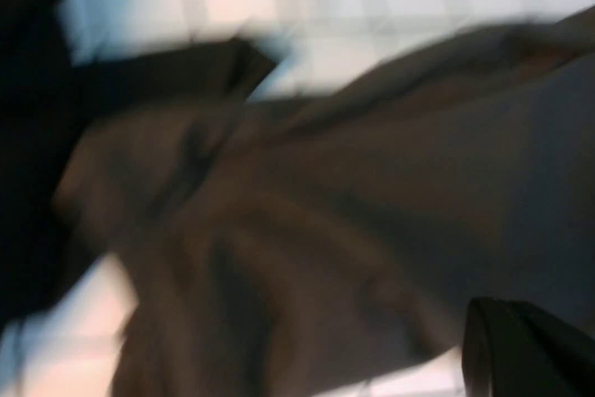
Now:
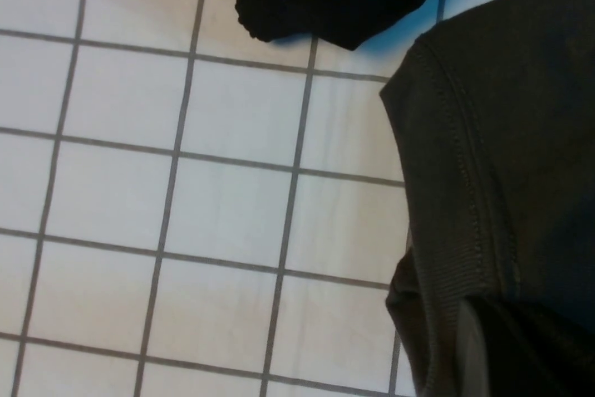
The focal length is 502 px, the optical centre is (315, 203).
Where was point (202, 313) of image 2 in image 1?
out of view
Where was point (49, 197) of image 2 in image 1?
out of view
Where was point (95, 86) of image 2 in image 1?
out of view
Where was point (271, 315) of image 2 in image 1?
out of view
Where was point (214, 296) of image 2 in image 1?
out of view
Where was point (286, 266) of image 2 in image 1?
out of view
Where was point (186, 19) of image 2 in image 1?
out of view
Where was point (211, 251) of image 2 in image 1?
out of view
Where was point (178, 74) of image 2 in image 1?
out of view
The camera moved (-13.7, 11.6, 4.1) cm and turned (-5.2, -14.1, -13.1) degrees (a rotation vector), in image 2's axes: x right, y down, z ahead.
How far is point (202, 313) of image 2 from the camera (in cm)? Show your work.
Same point in image 1: out of view, so can't triangulate
Depth by eye: about 19.9 cm
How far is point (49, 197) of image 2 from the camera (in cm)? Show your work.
Same point in image 1: out of view, so can't triangulate
Depth by eye: about 20.5 cm
